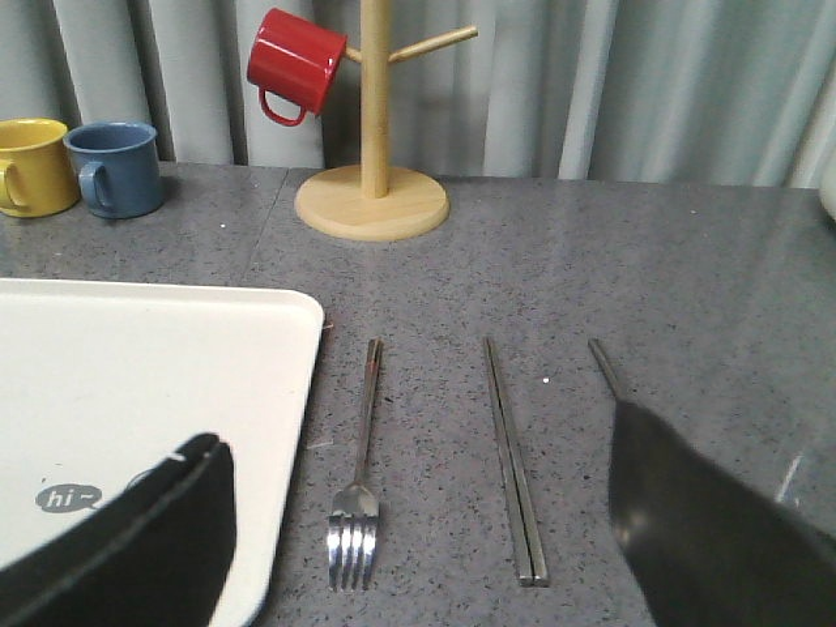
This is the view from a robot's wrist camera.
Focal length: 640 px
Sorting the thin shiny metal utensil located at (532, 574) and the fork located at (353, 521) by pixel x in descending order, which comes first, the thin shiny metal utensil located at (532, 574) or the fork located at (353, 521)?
the thin shiny metal utensil

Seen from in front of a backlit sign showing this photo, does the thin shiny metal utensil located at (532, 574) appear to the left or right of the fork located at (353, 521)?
right

